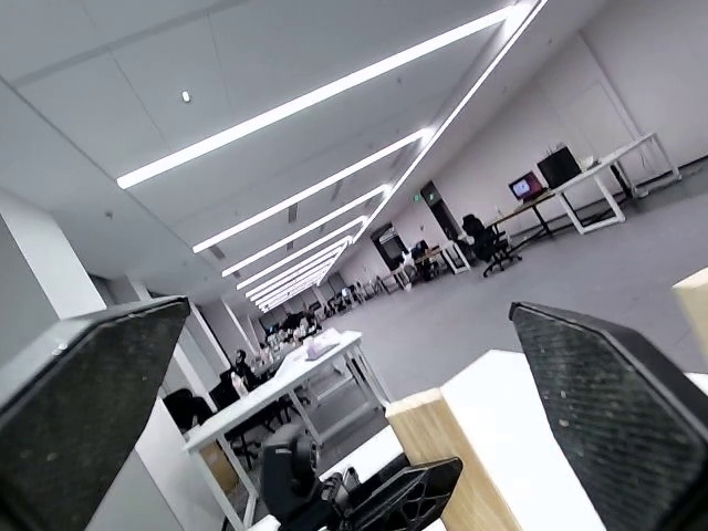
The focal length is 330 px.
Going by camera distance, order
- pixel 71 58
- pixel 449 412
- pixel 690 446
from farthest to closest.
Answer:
1. pixel 71 58
2. pixel 449 412
3. pixel 690 446

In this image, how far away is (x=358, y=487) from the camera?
236 millimetres

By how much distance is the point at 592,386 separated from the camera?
6.8cm

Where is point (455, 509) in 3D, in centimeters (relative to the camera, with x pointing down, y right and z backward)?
(16.6, 7.6, -24.9)

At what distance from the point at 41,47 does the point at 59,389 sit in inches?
84.68

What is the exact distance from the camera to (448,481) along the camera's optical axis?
8.55 inches

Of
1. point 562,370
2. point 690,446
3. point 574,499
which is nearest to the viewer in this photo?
point 690,446

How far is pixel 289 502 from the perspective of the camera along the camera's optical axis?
232mm

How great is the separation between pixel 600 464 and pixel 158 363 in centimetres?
10.0

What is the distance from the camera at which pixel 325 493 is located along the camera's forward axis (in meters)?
0.235

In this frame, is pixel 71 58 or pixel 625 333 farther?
pixel 71 58

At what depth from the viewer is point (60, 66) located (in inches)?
60.68

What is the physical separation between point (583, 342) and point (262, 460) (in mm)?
226

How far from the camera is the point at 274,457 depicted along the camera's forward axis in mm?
233

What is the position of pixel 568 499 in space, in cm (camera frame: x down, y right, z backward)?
(22.8, 23.1, -35.8)

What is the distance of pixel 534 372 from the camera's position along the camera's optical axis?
3.51 inches

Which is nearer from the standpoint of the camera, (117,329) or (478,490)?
(117,329)

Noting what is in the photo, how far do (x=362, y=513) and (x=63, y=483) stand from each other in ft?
0.650

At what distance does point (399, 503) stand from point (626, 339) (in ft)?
0.638

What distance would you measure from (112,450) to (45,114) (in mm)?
2448

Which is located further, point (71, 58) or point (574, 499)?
point (71, 58)

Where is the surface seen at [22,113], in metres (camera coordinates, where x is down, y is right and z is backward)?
(-0.867, -1.655, -1.647)

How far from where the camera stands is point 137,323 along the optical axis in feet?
0.244
